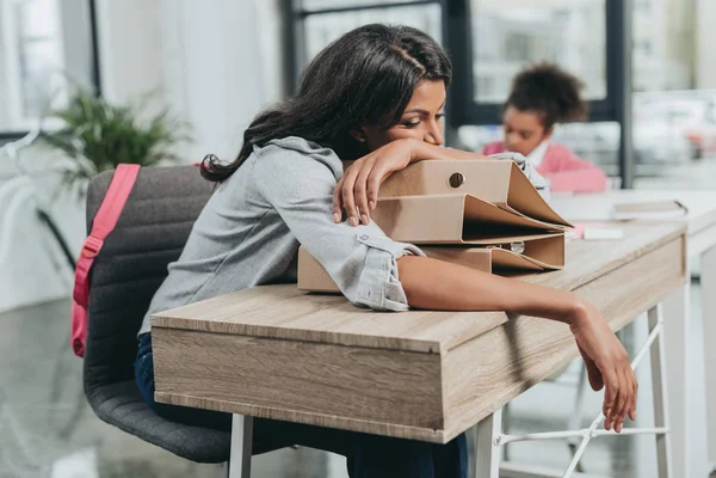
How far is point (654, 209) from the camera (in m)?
4.174
